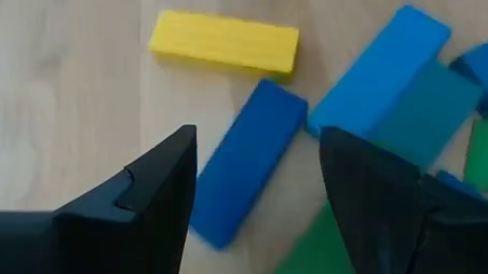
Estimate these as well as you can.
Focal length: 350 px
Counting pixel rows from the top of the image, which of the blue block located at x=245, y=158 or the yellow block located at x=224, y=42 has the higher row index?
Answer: the blue block
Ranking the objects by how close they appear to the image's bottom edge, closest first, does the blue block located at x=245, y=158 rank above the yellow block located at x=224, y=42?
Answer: yes
